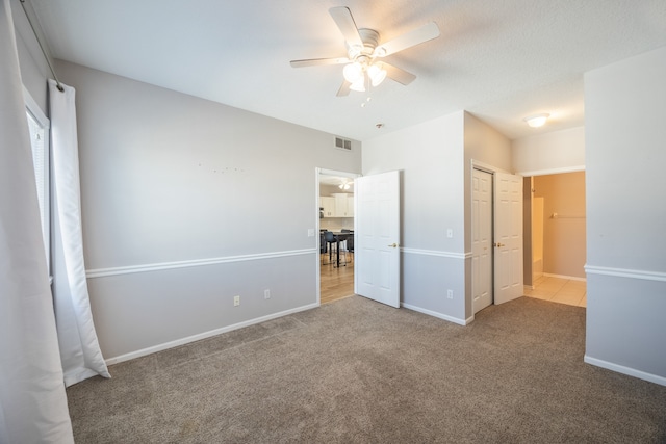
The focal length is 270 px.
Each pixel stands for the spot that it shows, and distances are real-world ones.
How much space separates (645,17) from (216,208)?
3924 millimetres

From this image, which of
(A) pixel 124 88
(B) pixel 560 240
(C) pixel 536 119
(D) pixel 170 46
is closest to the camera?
(D) pixel 170 46

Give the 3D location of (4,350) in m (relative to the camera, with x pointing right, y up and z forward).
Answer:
(-1.18, -0.46, 0.95)

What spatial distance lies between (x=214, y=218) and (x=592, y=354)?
4036 millimetres

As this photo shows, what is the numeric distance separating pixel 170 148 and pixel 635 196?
14.2 feet

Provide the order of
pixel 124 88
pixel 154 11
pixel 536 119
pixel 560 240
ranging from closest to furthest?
pixel 154 11 → pixel 124 88 → pixel 536 119 → pixel 560 240

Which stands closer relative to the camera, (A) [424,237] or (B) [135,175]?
(B) [135,175]

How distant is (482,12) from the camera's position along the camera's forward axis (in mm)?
1761

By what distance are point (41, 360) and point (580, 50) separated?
12.6ft

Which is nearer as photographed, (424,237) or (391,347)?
(391,347)

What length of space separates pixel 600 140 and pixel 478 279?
6.94ft

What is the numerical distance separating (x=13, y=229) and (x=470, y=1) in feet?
8.55

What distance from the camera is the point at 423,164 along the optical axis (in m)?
3.79

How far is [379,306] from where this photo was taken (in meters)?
4.09

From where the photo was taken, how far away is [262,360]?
2570 mm

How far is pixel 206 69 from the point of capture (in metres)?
2.42

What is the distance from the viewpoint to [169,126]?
2.79 m

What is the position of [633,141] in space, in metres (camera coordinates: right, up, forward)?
(2.54, 0.68, 2.25)

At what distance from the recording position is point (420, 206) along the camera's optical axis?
3.83 m

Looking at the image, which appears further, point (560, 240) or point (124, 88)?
point (560, 240)

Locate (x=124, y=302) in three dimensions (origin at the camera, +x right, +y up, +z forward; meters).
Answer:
(-2.01, -0.77, 2.56)

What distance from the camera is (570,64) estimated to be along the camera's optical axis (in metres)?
2.36

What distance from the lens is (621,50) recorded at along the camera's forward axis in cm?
216
